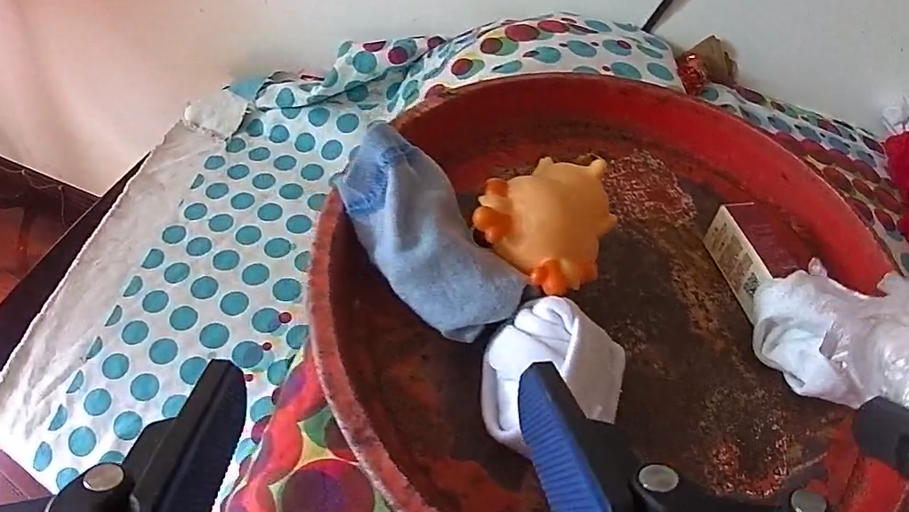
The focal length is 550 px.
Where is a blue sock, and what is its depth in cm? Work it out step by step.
Pixel: (400, 203)
Edges: (356, 150), (488, 322)
Apparent size = sqrt((488 - 356)^2 + (322 - 150)^2) = 217 px
Real size: about 8.5 cm
Distance = focal length * real size / apparent size = 550 * 8.5 / 217 = 21.5 cm
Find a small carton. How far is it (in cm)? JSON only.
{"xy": [746, 239], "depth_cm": 23.7}
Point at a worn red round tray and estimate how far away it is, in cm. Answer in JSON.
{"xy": [702, 408], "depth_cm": 20.4}
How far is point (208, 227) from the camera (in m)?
0.497
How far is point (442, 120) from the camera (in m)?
0.307
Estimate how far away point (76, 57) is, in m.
0.798
